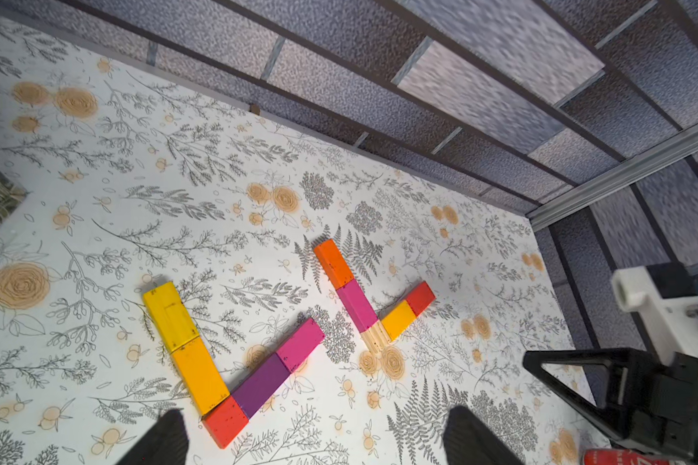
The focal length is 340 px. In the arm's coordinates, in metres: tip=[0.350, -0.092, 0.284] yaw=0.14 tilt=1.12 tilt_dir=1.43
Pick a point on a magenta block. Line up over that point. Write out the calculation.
Magenta block: pixel (305, 339)
Where the gripper would land: (161, 451)
Error right in the image ≈ 0.130 m
Error up in the image ≈ 0.103 m
Image right, in the arm's axes = (cos(yaw), sin(yaw)) = (cos(0.14), sin(0.14)) = (0.990, 0.140)
Image up, in the arm's axes = (-sin(yaw), cos(yaw)) = (-0.140, 0.990)
Move = error right × image right + error up × image up = 0.130 × (0.990, 0.140) + 0.103 × (-0.140, 0.990) = (0.114, 0.120) m
Target = tip + move = (0.350, -0.092) + (0.114, 0.120) = (0.464, 0.028) m
Length of the move = √(0.114² + 0.120²) = 0.166 m
Lined up to begin with (within 0.02 m)? 0.166 ≥ 0.02, so no
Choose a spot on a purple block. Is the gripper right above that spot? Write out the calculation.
Purple block: pixel (269, 377)
Where the gripper would land: (161, 451)
Error right in the image ≈ 0.088 m
Error up in the image ≈ 0.061 m
Image right, in the arm's axes = (cos(yaw), sin(yaw)) = (cos(0.14), sin(0.14)) = (0.990, 0.140)
Image up, in the arm's axes = (-sin(yaw), cos(yaw)) = (-0.140, 0.990)
Move = error right × image right + error up × image up = 0.088 × (0.990, 0.140) + 0.061 × (-0.140, 0.990) = (0.079, 0.073) m
Target = tip + move = (0.350, -0.092) + (0.079, 0.073) = (0.429, -0.019) m
Length of the move = √(0.079² + 0.073²) = 0.108 m
Lined up (within 0.02 m)? 0.108 ≥ 0.02, so no
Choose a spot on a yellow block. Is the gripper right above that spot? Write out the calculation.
Yellow block: pixel (192, 359)
Where the gripper would land: (161, 451)
Error right in the image ≈ 0.009 m
Error up in the image ≈ 0.069 m
Image right, in the arm's axes = (cos(yaw), sin(yaw)) = (cos(0.14), sin(0.14)) = (0.990, 0.140)
Image up, in the arm's axes = (-sin(yaw), cos(yaw)) = (-0.140, 0.990)
Move = error right × image right + error up × image up = 0.009 × (0.990, 0.140) + 0.069 × (-0.140, 0.990) = (-0.001, 0.070) m
Target = tip + move = (0.350, -0.092) + (-0.001, 0.070) = (0.349, -0.022) m
Length of the move = √((-0.001)² + 0.070²) = 0.070 m
Lined up (within 0.02 m)? 0.070 ≥ 0.02, so no
